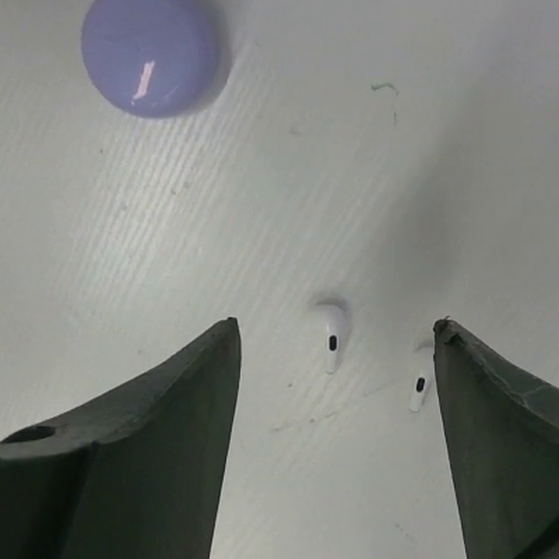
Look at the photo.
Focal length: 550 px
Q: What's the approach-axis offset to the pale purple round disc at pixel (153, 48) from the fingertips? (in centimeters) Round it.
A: 10 cm.
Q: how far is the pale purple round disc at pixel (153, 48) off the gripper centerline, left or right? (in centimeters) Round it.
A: Left by 7 cm.
